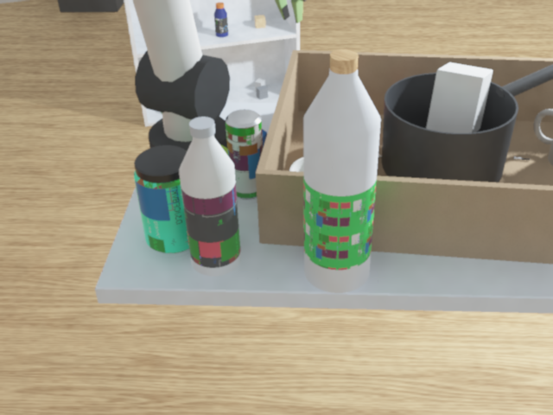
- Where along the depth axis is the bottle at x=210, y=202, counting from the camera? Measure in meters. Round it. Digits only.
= 0.84
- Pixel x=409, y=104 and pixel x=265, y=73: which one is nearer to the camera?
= pixel x=409, y=104
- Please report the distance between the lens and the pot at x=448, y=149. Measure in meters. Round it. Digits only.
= 0.97
